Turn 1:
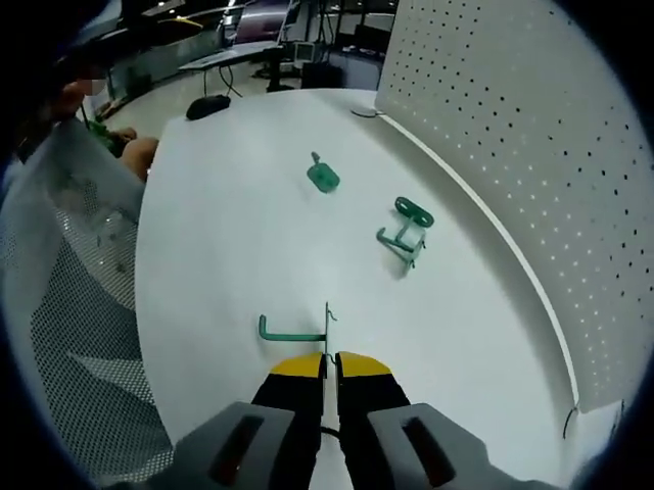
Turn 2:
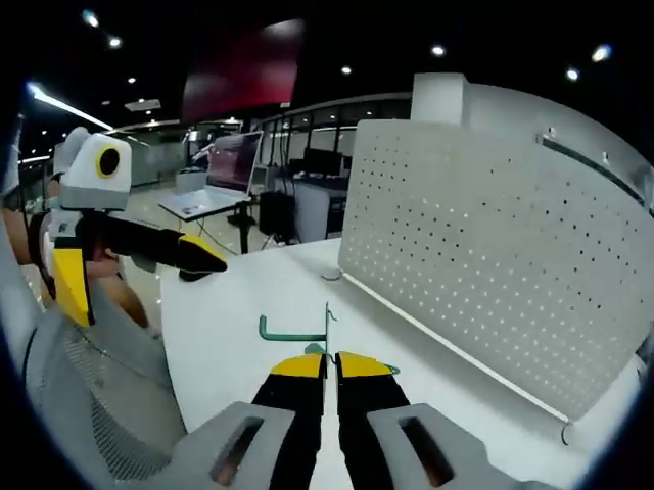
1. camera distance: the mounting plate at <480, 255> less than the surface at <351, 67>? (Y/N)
Y.
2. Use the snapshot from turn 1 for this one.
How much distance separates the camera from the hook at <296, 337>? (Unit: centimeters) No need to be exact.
Approx. 14 cm.
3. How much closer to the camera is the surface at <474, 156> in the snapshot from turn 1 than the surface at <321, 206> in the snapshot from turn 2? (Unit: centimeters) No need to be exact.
215 cm.
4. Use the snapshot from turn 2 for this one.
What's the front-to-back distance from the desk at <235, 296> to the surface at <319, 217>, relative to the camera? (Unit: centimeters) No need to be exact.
Approx. 205 cm.
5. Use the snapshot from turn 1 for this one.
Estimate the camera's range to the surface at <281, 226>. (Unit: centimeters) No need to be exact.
Approx. 19 cm.
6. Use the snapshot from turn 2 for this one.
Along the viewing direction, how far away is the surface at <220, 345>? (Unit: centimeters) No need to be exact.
Approx. 28 cm.
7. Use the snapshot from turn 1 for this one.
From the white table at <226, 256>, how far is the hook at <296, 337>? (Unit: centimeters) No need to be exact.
Approx. 9 cm.
